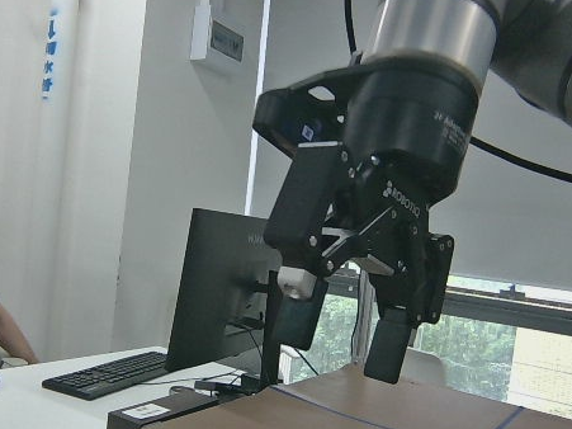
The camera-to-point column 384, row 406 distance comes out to 44.7 inches.
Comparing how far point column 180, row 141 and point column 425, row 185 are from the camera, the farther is point column 180, row 141.
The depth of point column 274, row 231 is 13.4 inches.
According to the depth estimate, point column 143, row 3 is 97.4 inches from the camera.
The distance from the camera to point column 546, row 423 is 45.8 inches.
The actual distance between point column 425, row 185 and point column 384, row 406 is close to 34.1 inches.
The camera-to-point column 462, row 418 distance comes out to 44.6 inches.
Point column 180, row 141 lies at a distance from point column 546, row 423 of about 78.4 inches.
